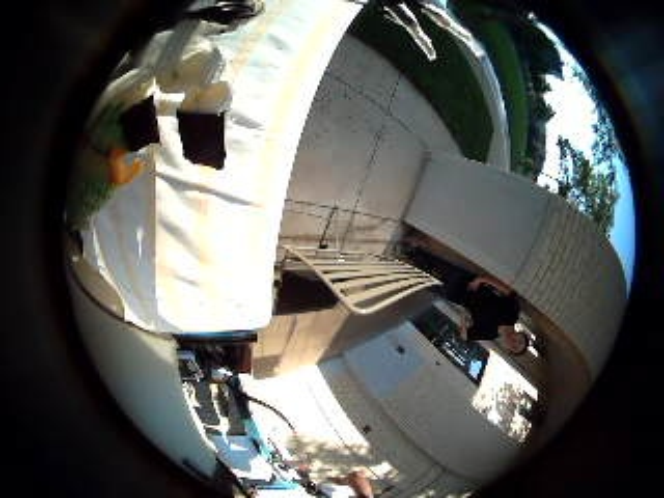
Guess how far point (x=266, y=360) is from the lens. In m, please. -> 1.55 meters
Is point (x=451, y=125) set back farther from the camera than point (x=401, y=115)? Write 1 for yes and 0 for no. -> 1
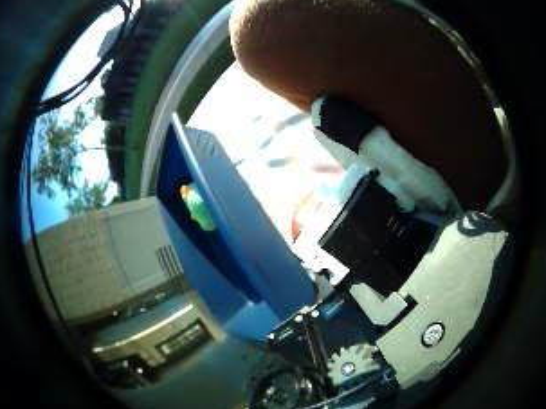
Guess how far point (x=287, y=294) is from the lens. In m, please. -> 0.14 meters
Is point (x=242, y=202) set back farther from the camera than point (x=181, y=254)? Write 1 for yes and 0 for no. -> 0
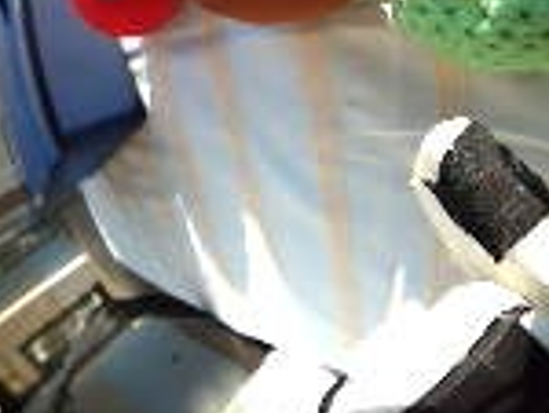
Guess how far point (x=386, y=268) is from the lens. In m, please. -> 0.16 meters
Is point (x=364, y=5) set back farther from the camera than point (x=331, y=360)? Write 1 for yes and 0 for no. -> 0
